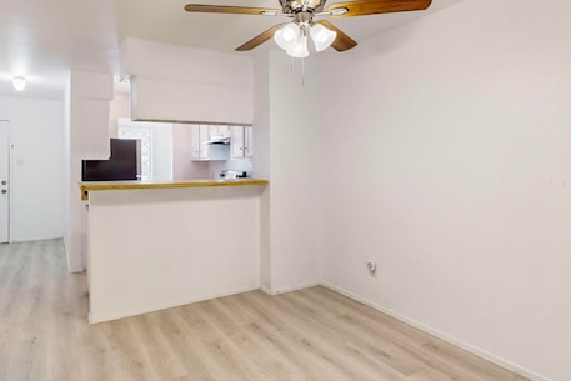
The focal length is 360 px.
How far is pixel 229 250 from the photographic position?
11.8ft

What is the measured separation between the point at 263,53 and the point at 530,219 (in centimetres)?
256

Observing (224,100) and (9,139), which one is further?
(9,139)

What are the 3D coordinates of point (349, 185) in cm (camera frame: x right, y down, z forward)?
(60, -6, 352)

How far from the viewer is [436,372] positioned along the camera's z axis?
239 cm

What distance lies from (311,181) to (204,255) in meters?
1.33

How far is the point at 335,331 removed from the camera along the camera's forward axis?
2.89 meters

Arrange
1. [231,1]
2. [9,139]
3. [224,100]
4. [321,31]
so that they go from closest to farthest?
[321,31] < [231,1] < [224,100] < [9,139]

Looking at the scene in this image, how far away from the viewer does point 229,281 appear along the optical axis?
362 cm

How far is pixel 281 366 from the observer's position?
7.80 ft

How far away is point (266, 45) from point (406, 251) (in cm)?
219

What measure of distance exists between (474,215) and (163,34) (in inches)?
109

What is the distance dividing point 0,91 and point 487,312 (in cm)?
647

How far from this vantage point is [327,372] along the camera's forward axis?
2.34 meters

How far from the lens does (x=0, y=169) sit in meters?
5.25

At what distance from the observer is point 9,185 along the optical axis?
17.5 feet

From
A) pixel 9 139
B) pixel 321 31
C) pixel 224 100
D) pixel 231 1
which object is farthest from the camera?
pixel 9 139

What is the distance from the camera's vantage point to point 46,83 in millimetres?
4392

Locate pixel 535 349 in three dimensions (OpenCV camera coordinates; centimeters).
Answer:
(146, 92, 235)

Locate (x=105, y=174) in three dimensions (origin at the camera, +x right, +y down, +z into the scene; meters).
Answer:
(-2.42, -0.22, 4.58)

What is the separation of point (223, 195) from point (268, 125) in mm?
830

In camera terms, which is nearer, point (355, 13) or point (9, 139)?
point (355, 13)

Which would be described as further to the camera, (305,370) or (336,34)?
(305,370)
